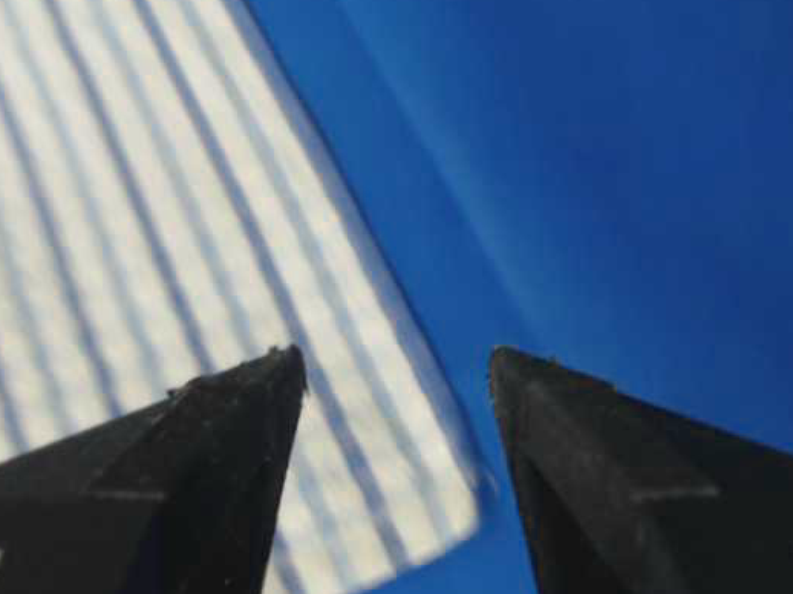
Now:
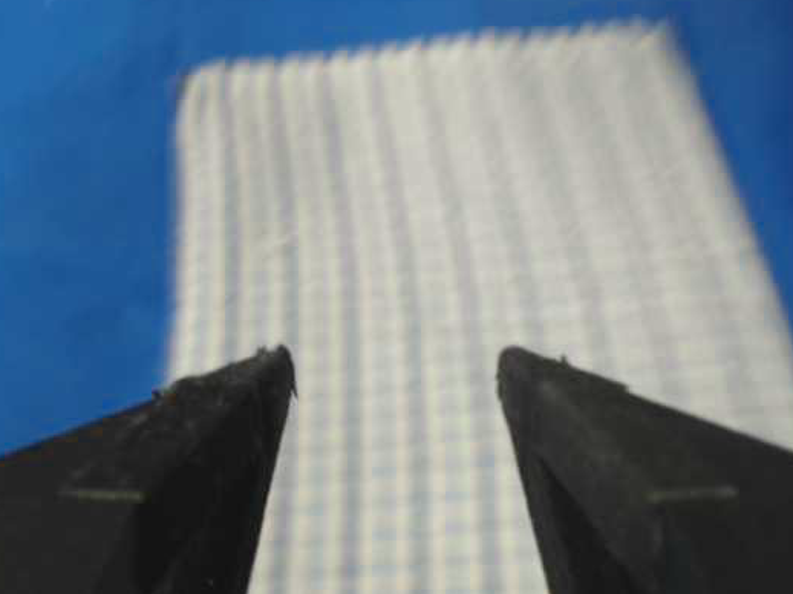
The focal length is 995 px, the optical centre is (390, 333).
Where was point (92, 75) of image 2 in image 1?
out of view
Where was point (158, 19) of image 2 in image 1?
out of view
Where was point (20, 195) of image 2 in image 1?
out of view
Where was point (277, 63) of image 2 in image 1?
out of view
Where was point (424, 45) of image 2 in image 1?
out of view
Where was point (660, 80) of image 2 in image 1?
out of view
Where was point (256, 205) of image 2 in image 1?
out of view
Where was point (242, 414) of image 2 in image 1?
on the gripper
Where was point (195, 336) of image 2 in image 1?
out of view
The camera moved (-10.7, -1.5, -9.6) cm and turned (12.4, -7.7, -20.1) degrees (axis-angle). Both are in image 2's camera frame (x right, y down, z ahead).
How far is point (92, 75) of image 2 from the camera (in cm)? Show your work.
Match in image 1: out of view, so can't triangulate
Estimated depth ≈ 52.8 cm
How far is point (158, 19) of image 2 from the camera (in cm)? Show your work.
Match in image 1: out of view, so can't triangulate
Estimated depth ≈ 55.1 cm
